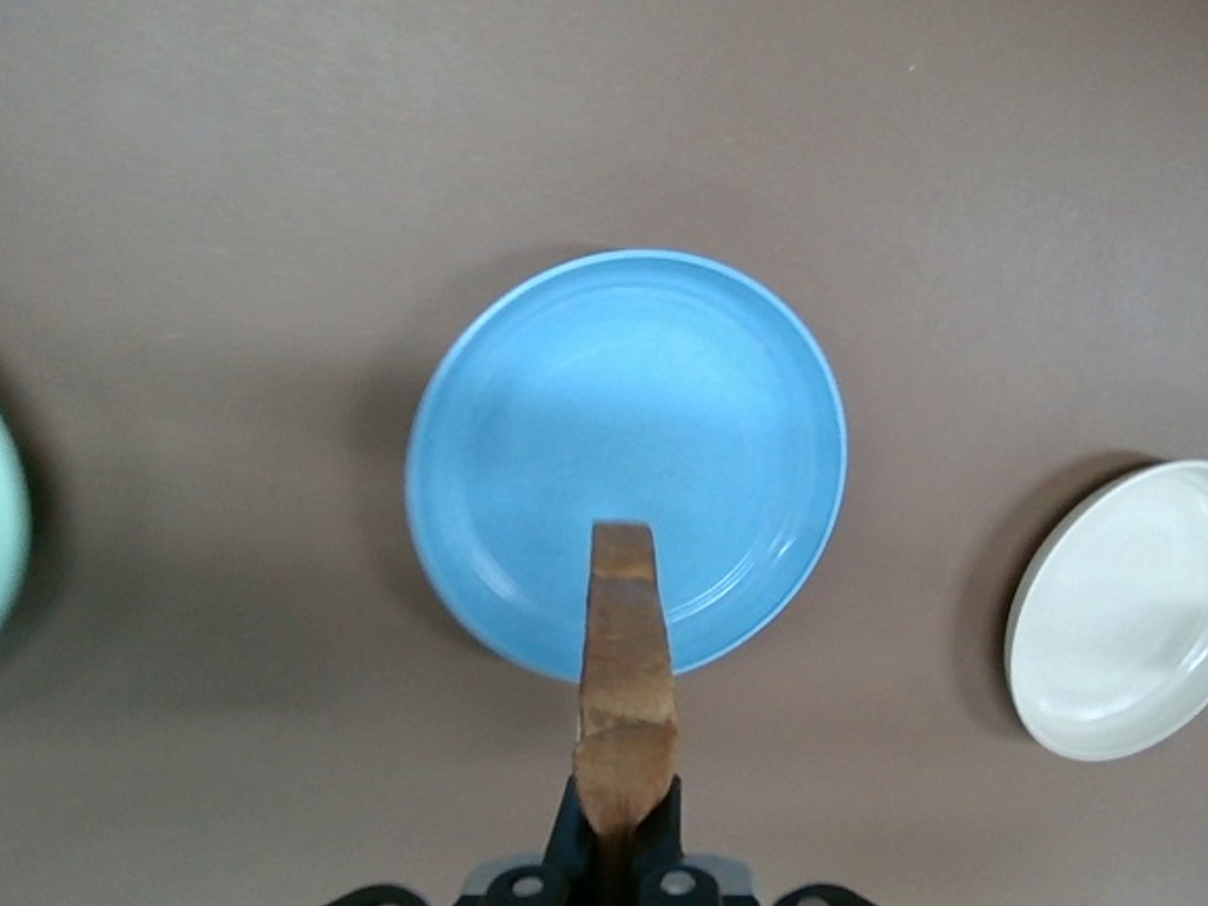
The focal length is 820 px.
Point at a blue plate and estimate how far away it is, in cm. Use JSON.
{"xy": [635, 387], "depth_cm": 36.2}
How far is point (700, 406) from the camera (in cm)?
37.6
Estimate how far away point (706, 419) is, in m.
0.379
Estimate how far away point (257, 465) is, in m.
0.335
